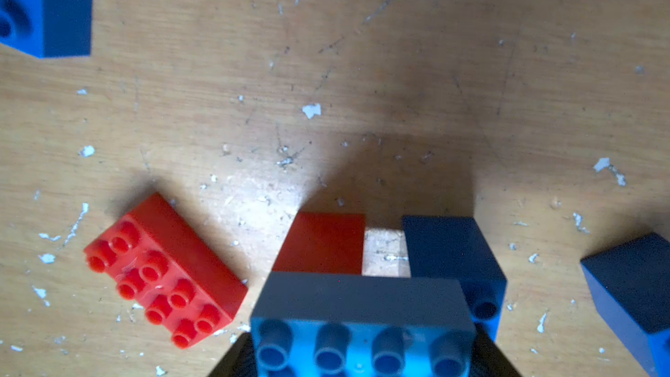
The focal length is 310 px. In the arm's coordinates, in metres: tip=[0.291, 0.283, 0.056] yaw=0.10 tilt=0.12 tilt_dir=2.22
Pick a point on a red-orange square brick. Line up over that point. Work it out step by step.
Red-orange square brick: at (167, 271)
Spot straight below the gripper: (351, 347)
Gap right in the picture: about -0.083 m
Gap up in the picture: about -0.004 m
Picture right, in the arm's axes = (cos(yaw), sin(yaw)) = (cos(0.10), sin(0.10)) = (0.995, 0.100)
Picture up, in the arm's axes = (-sin(yaw), cos(yaw)) = (-0.100, 0.995)
Move = gap right * picture right + gap up * picture up = -0.083 * (0.995, 0.100) + (-0.004) * (-0.100, 0.995) = (-0.082, -0.012) m
Goal = tip + move = (0.291, 0.283) + (-0.082, -0.012) = (0.209, 0.271) m
Distance to move = sqrt((-0.082)^2 + (-0.012)^2) = 0.083 m
Lined up to begin with (within 0.02 m)? 0.083 >= 0.02, so no
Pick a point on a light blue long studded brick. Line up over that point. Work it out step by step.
Light blue long studded brick: at (355, 339)
Spot straight below the gripper: (351, 347)
Gap right in the picture: about 0.002 m
Gap up in the picture: about 0.018 m
Picture right, in the arm's axes = (cos(yaw), sin(yaw)) = (cos(0.10), sin(0.10)) = (0.995, 0.100)
Picture up, in the arm's axes = (-sin(yaw), cos(yaw)) = (-0.100, 0.995)
Move = gap right * picture right + gap up * picture up = 0.002 * (0.995, 0.100) + 0.018 * (-0.100, 0.995) = (0.000, 0.018) m
Goal = tip + move = (0.291, 0.283) + (0.000, 0.018) = (0.291, 0.301) m
Distance to move = sqrt(0.000^2 + 0.018^2) = 0.018 m
Lined up to begin with (within 0.02 m)? 0.018 < 0.02, so yes
